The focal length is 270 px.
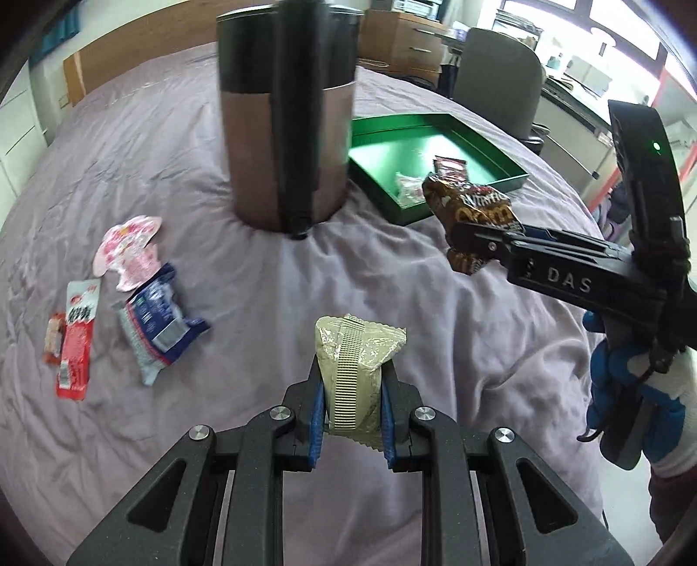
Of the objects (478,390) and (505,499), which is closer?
(505,499)

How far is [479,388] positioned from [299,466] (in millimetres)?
193

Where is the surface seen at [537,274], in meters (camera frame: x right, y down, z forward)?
(0.080, -0.008, 0.094)

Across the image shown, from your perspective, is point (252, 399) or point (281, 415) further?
point (252, 399)

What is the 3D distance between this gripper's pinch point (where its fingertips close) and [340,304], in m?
0.100

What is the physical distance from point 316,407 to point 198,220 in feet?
0.895

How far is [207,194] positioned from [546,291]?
1.160 feet

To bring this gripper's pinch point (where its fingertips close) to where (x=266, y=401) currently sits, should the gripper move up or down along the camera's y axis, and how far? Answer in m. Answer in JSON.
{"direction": "down", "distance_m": 0.045}

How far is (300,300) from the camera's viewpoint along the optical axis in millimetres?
224

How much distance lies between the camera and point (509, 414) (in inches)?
7.44

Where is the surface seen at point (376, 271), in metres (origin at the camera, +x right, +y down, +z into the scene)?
(0.024, -0.021, 0.249)

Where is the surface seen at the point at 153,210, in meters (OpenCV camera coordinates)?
(-0.250, -0.107, 0.261)

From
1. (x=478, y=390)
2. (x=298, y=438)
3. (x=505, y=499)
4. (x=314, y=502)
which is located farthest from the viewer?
(x=478, y=390)

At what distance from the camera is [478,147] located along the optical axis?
42.2 centimetres

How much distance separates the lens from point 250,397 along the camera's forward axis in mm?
183

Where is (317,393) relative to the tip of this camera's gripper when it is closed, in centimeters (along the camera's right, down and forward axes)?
(-1.1, 0.0, -4.2)

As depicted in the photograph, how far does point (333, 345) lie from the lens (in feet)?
0.340

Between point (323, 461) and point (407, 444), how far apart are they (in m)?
0.130

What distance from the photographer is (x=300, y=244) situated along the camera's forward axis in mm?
259

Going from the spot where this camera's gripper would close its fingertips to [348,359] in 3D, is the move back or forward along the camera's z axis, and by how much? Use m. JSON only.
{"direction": "back", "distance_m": 0.031}

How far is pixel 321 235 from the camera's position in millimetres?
271

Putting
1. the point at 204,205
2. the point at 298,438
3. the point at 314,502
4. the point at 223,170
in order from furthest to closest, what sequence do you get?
the point at 223,170
the point at 204,205
the point at 314,502
the point at 298,438

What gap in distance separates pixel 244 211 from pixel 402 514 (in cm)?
32.9

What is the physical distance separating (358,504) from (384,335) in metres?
0.145

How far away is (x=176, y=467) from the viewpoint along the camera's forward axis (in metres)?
0.049

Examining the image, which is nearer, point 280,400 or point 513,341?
point 280,400

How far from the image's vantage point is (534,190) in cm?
38.0
